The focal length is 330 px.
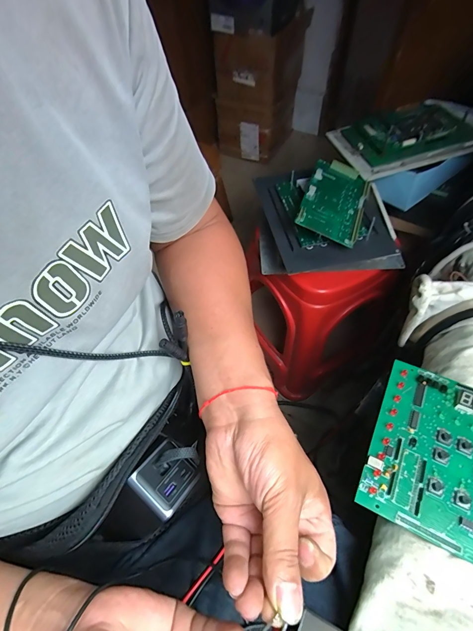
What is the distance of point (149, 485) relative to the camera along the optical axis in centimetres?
26.6

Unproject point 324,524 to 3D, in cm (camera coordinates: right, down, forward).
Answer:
(6.4, 15.2, 23.7)

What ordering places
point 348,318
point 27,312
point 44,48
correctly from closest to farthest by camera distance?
point 44,48 < point 27,312 < point 348,318

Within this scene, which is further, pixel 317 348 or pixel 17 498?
pixel 317 348

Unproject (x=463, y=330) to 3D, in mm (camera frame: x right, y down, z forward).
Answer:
(278, 18, 398)

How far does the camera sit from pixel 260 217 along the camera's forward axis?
2.376 feet

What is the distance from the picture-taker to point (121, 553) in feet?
1.03

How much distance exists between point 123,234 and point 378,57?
1.08 metres

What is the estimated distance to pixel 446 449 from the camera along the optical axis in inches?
12.23

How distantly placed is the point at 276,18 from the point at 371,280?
0.99 meters

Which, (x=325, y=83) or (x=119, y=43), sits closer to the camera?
(x=119, y=43)

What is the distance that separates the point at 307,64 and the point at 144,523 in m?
1.70

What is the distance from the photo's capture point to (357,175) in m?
0.67

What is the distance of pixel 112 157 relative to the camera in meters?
0.20

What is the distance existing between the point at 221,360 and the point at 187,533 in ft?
0.64

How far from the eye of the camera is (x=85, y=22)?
159 mm

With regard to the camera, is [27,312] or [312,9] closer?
[27,312]

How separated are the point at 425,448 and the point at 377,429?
0.04 metres

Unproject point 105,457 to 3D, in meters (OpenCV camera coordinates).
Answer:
(-0.109, 0.118, 0.270)

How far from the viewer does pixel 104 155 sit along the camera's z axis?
19.5 cm

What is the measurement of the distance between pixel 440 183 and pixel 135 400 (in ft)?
2.65

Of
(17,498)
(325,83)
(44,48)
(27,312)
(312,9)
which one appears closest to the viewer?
(44,48)

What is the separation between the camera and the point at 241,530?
0.24 metres
